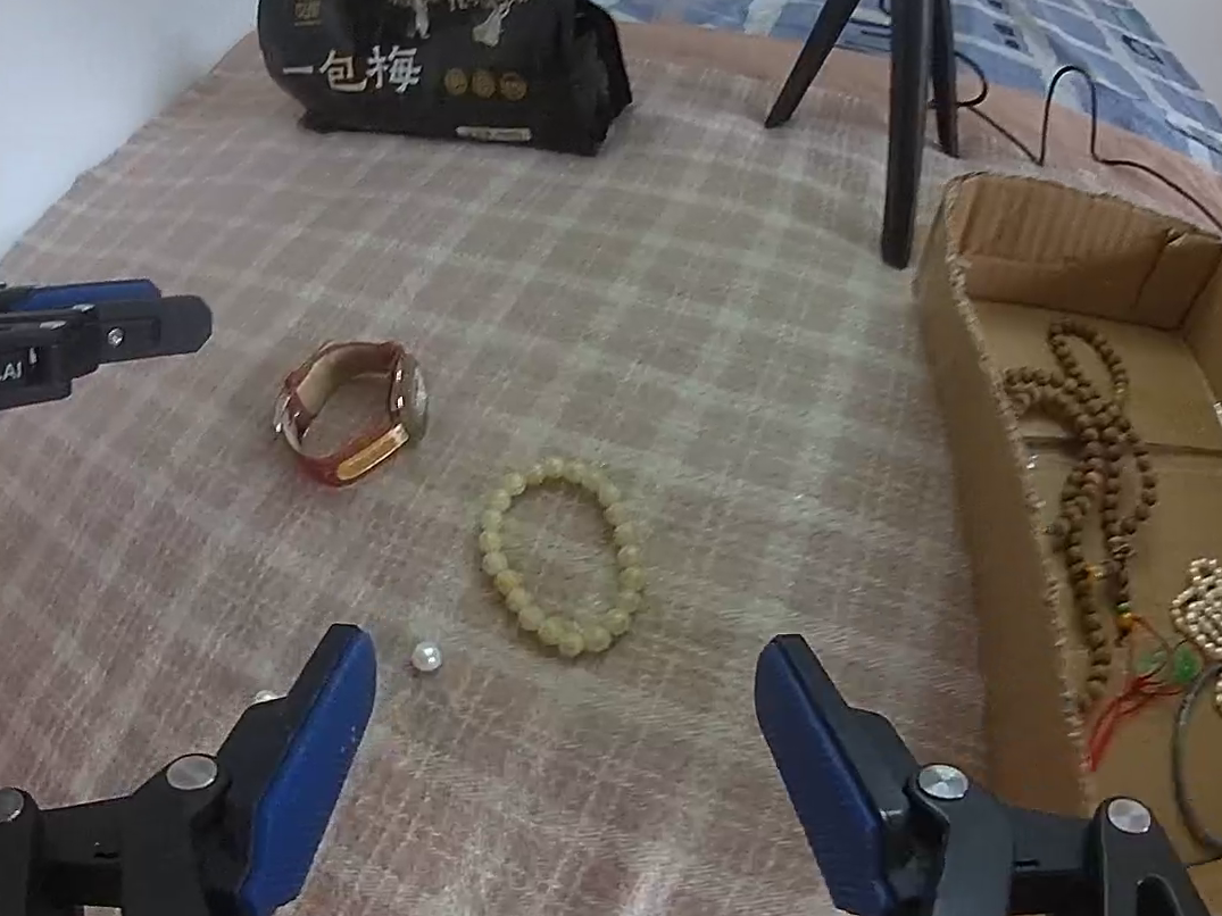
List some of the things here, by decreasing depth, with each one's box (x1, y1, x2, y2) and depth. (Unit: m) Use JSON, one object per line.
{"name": "red wristwatch", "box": [274, 342, 427, 486], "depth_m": 0.263}
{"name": "white pearl bracelet", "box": [479, 457, 643, 658], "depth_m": 0.201}
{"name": "brown bead necklace", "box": [1001, 319, 1157, 713], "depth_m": 0.195}

